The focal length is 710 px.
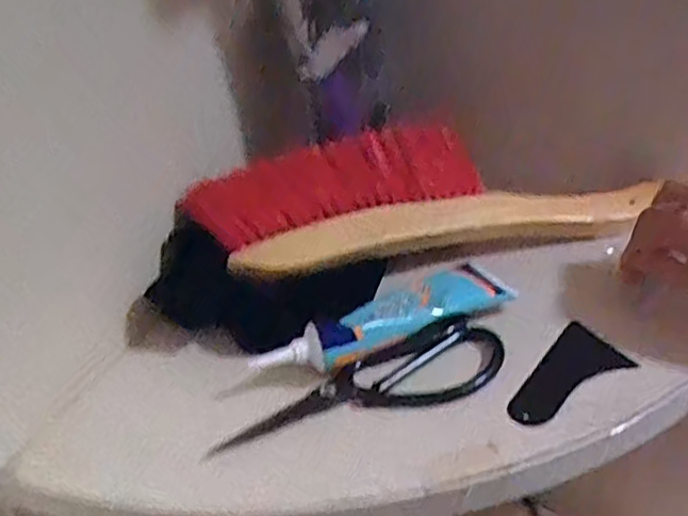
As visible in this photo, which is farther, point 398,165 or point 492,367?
point 398,165

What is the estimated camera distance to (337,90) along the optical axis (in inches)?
21.75

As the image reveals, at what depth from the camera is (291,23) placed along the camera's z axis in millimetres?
539

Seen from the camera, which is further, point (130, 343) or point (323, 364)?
point (130, 343)

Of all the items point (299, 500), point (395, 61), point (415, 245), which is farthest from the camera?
point (395, 61)

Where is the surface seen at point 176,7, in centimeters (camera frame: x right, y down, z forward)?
(-12.3, -18.4, 52.4)

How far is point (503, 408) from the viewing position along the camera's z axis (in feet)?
1.372

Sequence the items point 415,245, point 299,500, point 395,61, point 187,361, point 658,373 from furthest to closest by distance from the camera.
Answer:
point 395,61
point 415,245
point 187,361
point 658,373
point 299,500

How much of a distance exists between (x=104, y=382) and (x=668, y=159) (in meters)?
0.426

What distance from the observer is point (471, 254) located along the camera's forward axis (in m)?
0.542

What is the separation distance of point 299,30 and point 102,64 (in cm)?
14.7

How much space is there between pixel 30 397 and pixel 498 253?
1.142 feet

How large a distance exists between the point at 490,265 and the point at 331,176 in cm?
13.6

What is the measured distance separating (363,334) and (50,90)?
0.285 meters

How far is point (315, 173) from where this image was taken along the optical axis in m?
0.540

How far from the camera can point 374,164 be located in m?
0.550

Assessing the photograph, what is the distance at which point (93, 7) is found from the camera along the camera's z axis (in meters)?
0.505

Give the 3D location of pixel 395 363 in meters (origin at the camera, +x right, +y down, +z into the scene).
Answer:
(0.033, 0.067, 0.456)

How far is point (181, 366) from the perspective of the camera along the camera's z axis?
0.483 metres

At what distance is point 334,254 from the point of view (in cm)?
51.8

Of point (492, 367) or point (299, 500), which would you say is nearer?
point (299, 500)

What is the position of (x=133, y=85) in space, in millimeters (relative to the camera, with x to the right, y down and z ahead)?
(-157, -128, 531)

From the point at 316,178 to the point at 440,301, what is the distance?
139 mm
